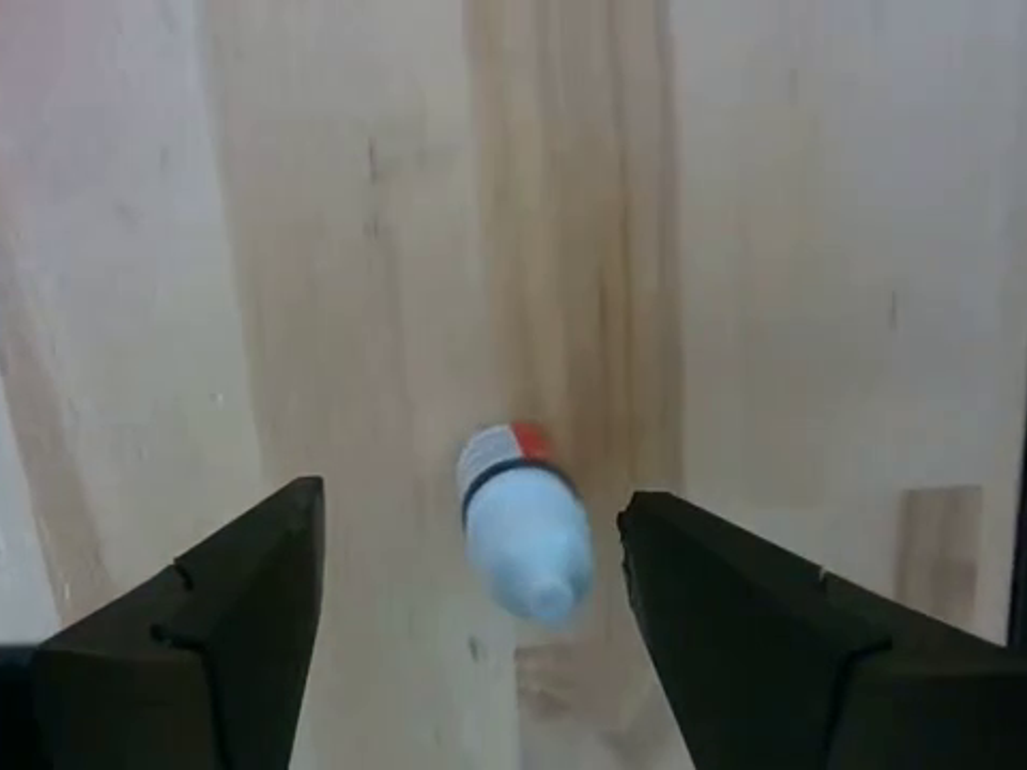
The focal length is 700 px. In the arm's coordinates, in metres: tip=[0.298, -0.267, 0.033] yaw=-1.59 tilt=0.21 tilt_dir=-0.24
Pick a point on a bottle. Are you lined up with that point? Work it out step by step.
Bottle: pixel (529, 546)
Where the gripper would land: (482, 510)
Error right in the image ≈ 0.004 m
Error up in the image ≈ 0.000 m
Image right, in the arm's axes = (cos(yaw), sin(yaw)) = (cos(-1.59), sin(-1.59)) = (-0.019, -1.000)
Image up, in the arm's axes = (-sin(yaw), cos(yaw)) = (1.000, -0.019)
Move = error right * image right + error up * image up = 0.004 * (-0.019, -1.000) + 0.000 * (1.000, -0.019) = (0.000, -0.004) m
Goal = tip + move = (0.298, -0.267) + (0.000, -0.004) = (0.298, -0.271) m
Length of the move = sqrt(0.000^2 + (-0.004)^2) = 0.004 m
Lined up (within 0.02 m)? 0.004 < 0.02, so yes
